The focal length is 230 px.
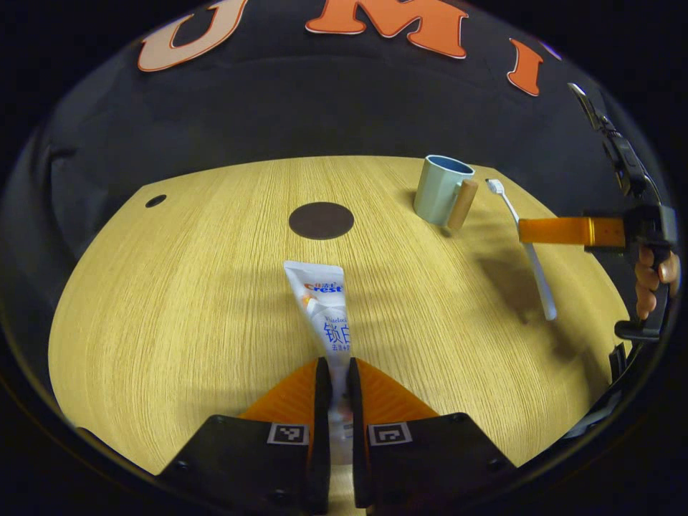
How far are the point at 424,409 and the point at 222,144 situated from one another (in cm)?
67.5

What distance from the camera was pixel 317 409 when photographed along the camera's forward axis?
76 millimetres

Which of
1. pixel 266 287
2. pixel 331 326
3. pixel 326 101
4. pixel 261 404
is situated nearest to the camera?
pixel 261 404

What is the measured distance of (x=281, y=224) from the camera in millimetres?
305

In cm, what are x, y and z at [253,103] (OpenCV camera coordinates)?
(-21.3, -42.6, 40.0)

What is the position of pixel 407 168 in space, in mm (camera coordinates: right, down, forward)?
(152, -240, 492)

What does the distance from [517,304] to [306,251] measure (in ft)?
0.892

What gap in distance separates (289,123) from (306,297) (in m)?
0.540

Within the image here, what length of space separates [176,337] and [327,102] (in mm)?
607

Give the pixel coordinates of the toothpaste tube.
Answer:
(325, 305)

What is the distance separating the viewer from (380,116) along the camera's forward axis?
0.492 metres

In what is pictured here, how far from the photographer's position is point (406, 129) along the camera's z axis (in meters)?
0.527

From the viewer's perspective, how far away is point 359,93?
1.412 feet

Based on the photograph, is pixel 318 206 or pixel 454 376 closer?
pixel 454 376

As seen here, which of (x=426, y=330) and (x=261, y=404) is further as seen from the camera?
(x=426, y=330)

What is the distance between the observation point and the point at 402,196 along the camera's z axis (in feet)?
1.249

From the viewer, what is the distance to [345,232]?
0.971 ft

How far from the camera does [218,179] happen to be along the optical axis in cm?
42.8
